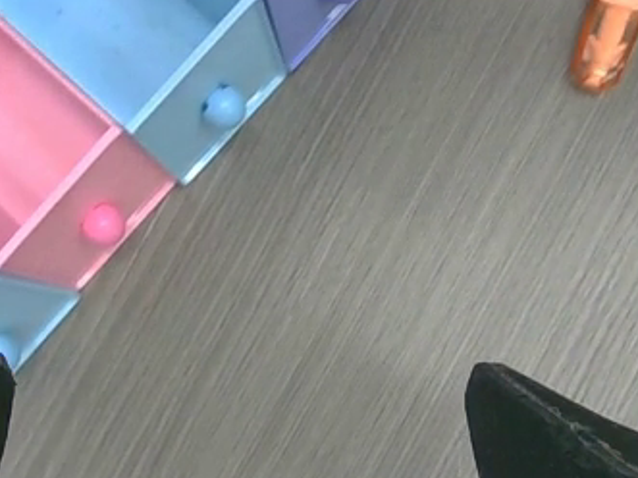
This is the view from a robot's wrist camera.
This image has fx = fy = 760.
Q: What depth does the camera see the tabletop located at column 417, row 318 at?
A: approximately 34 cm
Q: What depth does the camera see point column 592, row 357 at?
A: approximately 33 cm
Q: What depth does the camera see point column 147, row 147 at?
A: approximately 31 cm
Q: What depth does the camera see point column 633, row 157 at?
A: approximately 34 cm
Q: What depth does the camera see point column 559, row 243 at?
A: approximately 34 cm
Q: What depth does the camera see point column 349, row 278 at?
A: approximately 35 cm
